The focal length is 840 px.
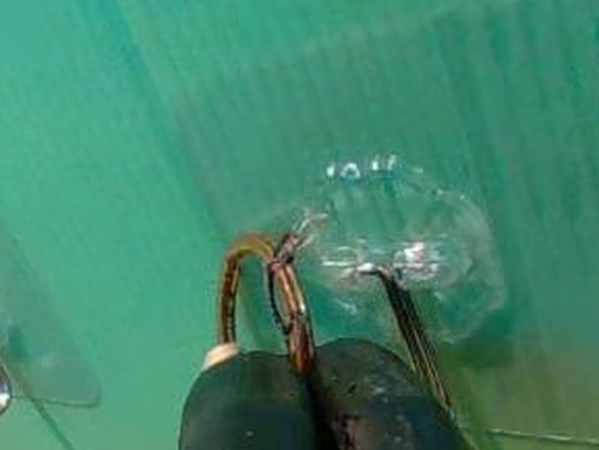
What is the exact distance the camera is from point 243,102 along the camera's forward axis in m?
0.106

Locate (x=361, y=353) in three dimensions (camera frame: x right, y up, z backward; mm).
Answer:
(7, -15, -99)

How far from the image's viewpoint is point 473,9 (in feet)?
0.279

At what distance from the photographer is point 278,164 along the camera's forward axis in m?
0.108

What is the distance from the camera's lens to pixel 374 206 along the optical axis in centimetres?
10.4

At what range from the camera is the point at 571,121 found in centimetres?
8.6

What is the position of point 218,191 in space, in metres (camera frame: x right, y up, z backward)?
(-0.011, 0.005, -0.116)

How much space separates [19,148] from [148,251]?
0.028m

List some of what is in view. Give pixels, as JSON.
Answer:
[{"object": "key ring", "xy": [251, 287]}]

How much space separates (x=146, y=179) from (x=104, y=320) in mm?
39

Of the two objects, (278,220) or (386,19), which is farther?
(278,220)

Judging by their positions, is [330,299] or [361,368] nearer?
[361,368]

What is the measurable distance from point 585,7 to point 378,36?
22mm

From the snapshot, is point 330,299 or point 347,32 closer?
point 347,32

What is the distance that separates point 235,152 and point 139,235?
0.028 meters

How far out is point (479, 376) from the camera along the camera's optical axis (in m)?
0.110

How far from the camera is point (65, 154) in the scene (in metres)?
0.130

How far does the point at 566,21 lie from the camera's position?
0.081 m
